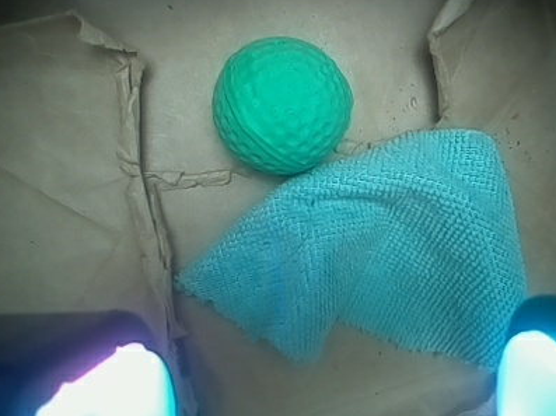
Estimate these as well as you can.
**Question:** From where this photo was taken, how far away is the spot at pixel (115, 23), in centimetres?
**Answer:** 15.3 centimetres

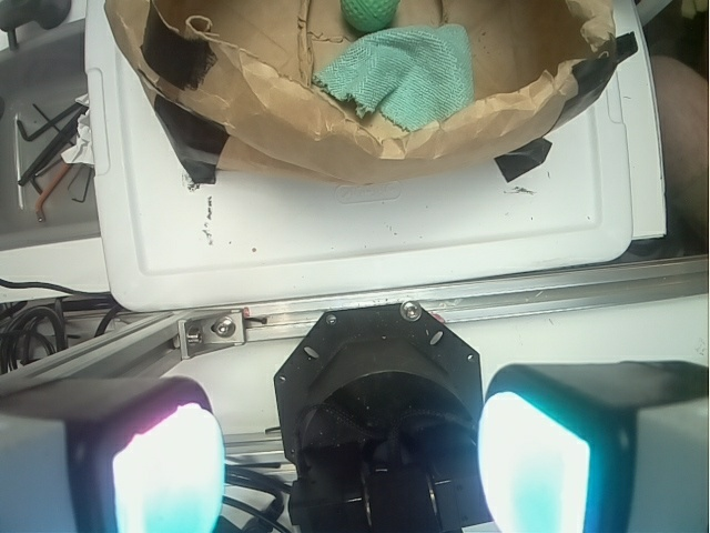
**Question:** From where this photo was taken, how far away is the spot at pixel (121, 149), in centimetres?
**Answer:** 29.3 centimetres

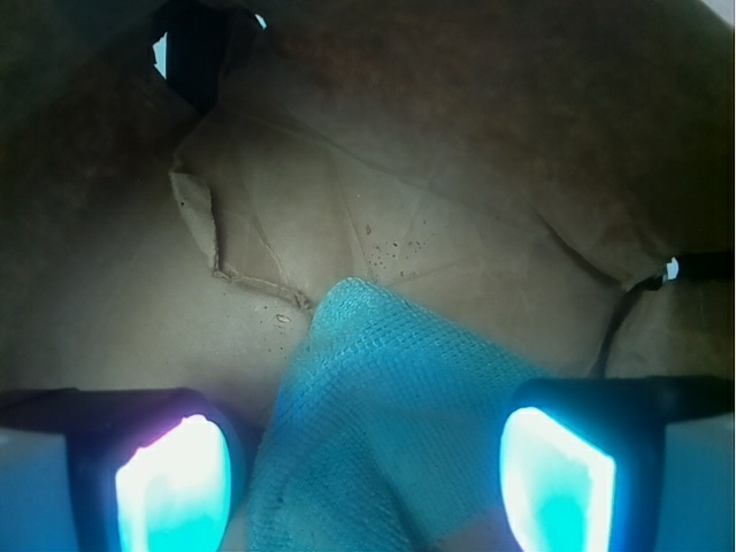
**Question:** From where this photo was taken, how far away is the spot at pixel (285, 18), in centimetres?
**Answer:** 9.8 centimetres

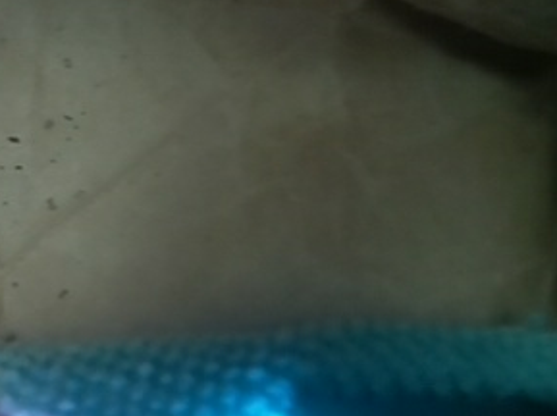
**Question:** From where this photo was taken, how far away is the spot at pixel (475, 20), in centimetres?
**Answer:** 8.5 centimetres

